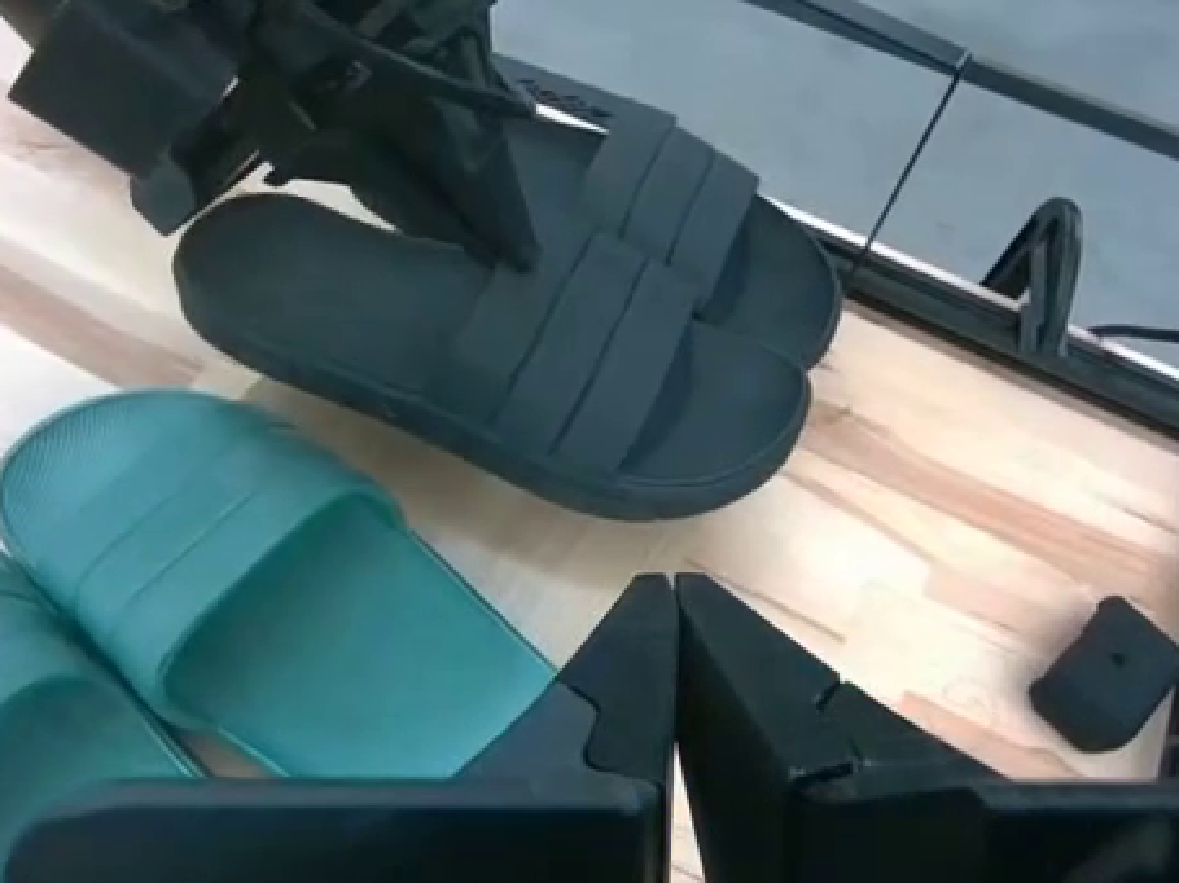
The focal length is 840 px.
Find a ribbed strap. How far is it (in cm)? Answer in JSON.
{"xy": [602, 301], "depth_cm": 30.4}
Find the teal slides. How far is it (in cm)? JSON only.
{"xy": [148, 612], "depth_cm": 25.5}
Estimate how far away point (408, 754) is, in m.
0.281
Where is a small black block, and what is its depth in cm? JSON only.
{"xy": [1107, 666], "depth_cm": 35.1}
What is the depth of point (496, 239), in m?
0.277
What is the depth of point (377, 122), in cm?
24.7
